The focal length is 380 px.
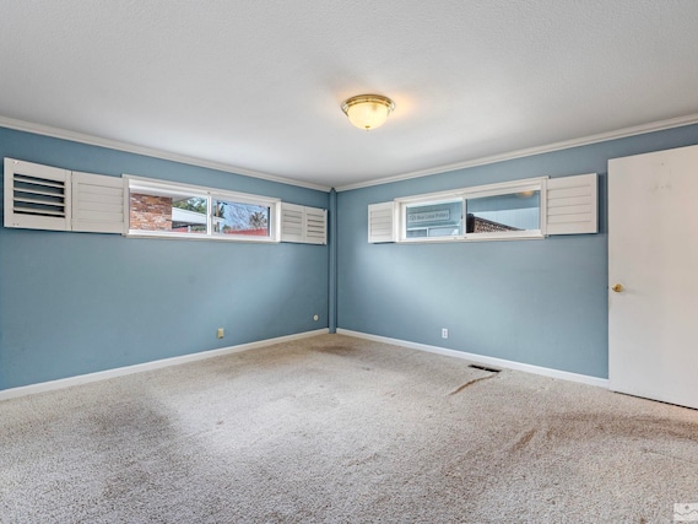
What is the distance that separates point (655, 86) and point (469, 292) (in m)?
2.57

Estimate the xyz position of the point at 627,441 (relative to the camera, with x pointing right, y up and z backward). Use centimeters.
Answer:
(183, -118, -243)

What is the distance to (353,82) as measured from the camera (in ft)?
8.26

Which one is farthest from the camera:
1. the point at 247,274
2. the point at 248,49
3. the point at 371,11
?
the point at 247,274

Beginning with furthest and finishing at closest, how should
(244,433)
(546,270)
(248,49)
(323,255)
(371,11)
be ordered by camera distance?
(323,255), (546,270), (244,433), (248,49), (371,11)

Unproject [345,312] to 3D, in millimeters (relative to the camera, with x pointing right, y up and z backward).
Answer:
(-53, -791, -5916)

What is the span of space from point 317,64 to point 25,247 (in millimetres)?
3019

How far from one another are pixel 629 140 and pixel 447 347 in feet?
9.43

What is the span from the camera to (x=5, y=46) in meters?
2.12

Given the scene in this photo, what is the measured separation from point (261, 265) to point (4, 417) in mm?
2895

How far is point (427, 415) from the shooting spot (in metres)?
2.86

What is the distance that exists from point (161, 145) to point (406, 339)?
3733mm

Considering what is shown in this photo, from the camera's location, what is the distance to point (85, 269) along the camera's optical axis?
3.63 m

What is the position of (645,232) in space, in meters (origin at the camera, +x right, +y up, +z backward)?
(2.56, 0.25, -3.18)

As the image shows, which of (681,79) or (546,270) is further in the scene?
(546,270)

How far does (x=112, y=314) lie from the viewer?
379 centimetres

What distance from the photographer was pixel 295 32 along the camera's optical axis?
78.3 inches

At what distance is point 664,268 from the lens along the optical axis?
3.09 m

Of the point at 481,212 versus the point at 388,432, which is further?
the point at 481,212

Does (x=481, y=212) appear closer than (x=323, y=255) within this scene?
Yes

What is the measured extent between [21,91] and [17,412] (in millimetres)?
2379

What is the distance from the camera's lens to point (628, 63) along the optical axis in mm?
2253

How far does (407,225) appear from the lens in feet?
17.2
